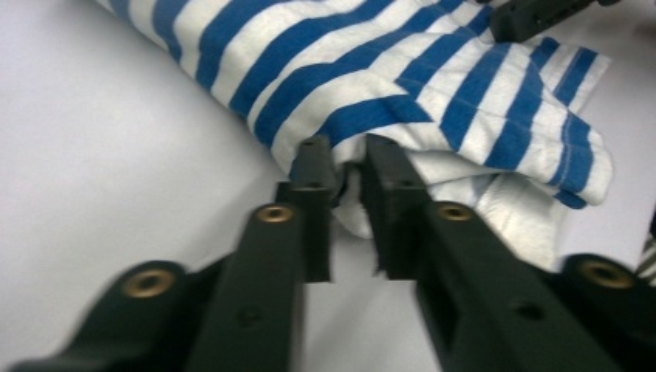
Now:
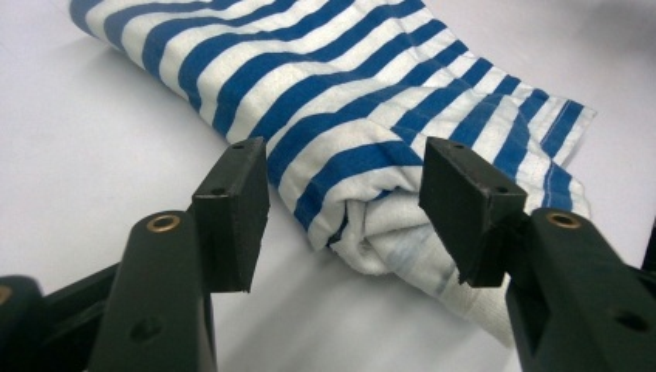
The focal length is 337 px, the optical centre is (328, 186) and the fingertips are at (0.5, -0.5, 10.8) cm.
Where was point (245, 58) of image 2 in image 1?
out of view
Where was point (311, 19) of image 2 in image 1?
out of view
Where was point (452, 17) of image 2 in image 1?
out of view
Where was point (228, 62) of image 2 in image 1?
[208, 3]
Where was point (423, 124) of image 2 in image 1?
[429, 76]
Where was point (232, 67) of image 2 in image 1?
[213, 9]
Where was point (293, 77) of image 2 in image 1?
[283, 21]
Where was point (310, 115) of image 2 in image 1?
[305, 66]
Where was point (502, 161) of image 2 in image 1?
[516, 113]
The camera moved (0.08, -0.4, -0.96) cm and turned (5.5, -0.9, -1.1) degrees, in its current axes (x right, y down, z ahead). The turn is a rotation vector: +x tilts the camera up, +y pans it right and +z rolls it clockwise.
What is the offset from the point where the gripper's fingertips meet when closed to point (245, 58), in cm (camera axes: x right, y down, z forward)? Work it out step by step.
In image 1: out of view, so can't triangulate
Estimated depth: about 12.8 cm
Right of the camera = (x - centre x) * depth / focal length = (245 - 328) * 12.8 / 337 = -3.2 cm
Down from the camera = (y - centre y) * depth / focal length = (58 - 186) * 12.8 / 337 = -4.9 cm
From the fingertips = (right, down, depth) - fingertips = (-3.2, -4.9, 12.8) - (0.5, -0.5, 10.8) = (-3.7, -4.4, 2.0) cm
Between the fingers? no
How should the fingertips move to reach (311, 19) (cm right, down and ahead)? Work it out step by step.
In image 1: out of view, so can't triangulate
Estimated depth: about 16.6 cm
Right of the camera = (x - centre x) * depth / focal length = (311 - 328) * 16.6 / 337 = -0.8 cm
Down from the camera = (y - centre y) * depth / focal length = (19 - 186) * 16.6 / 337 = -8.2 cm
From the fingertips = (right, down, depth) - fingertips = (-0.8, -8.2, 16.6) - (0.5, -0.5, 10.8) = (-1.3, -7.7, 5.8) cm
Between the fingers? no
